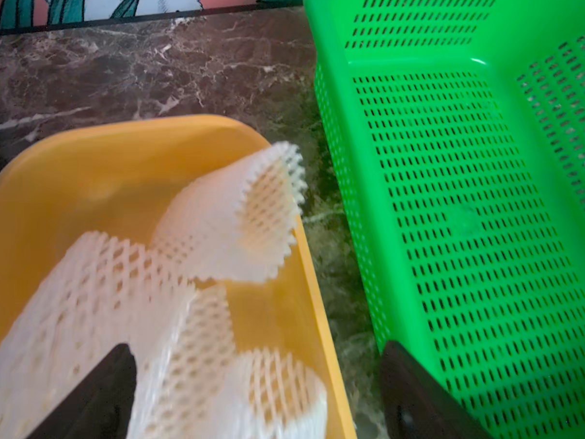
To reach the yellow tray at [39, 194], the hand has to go left.
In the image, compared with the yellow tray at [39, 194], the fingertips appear lower.
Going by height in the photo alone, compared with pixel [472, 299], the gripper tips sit lower.
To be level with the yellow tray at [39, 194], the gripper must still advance 10.3 centimetres.
